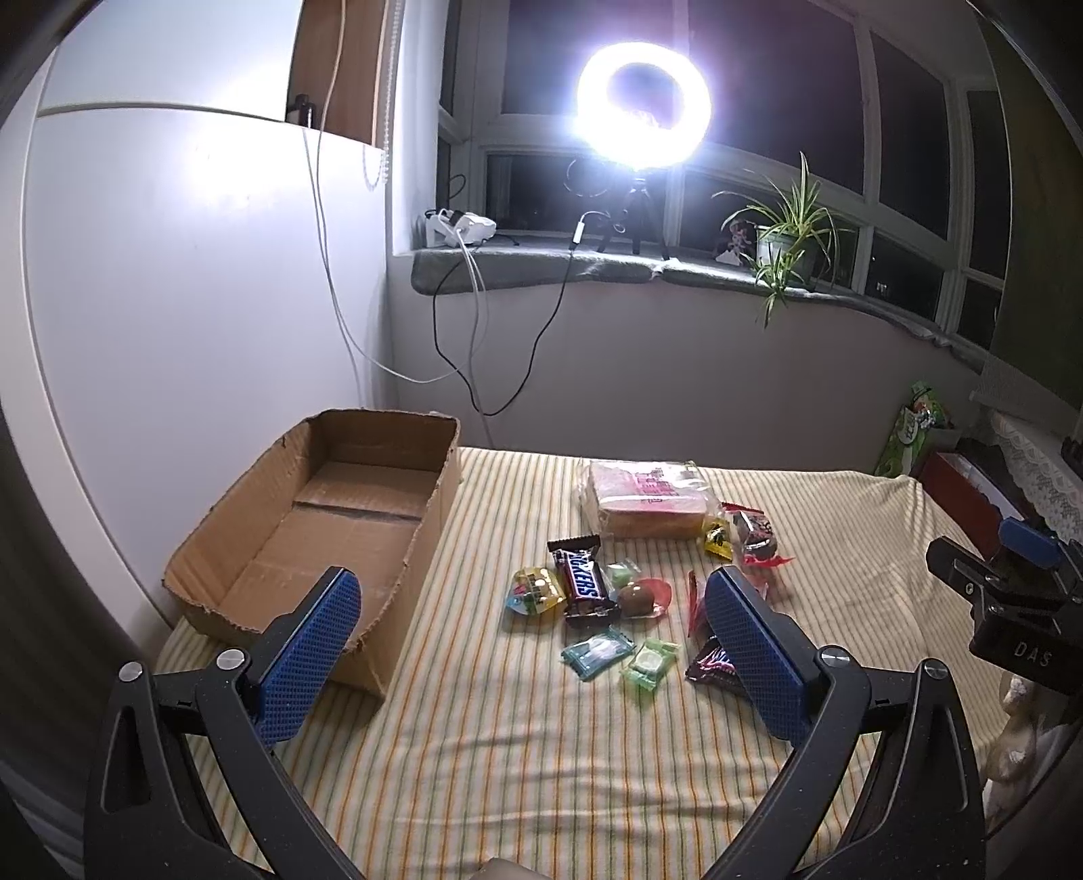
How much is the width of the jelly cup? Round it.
0.04 m
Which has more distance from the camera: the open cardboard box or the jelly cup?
The open cardboard box
